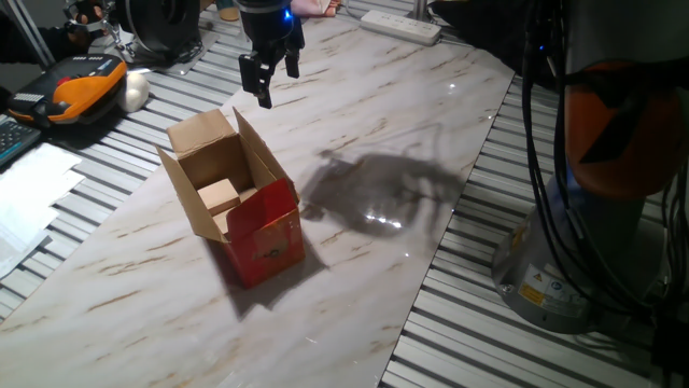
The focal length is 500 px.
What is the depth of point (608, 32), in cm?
46.0
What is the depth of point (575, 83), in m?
0.498
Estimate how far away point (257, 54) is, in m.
0.736
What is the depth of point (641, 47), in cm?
45.0
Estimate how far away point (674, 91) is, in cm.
45.4
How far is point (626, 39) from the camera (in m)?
0.453
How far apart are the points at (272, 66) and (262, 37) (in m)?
0.052
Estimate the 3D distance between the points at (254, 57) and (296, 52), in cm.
11.0
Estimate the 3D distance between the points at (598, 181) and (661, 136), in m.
0.071
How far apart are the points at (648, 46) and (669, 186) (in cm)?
14.1
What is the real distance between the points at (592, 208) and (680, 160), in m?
0.095
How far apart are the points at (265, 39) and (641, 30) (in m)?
0.479
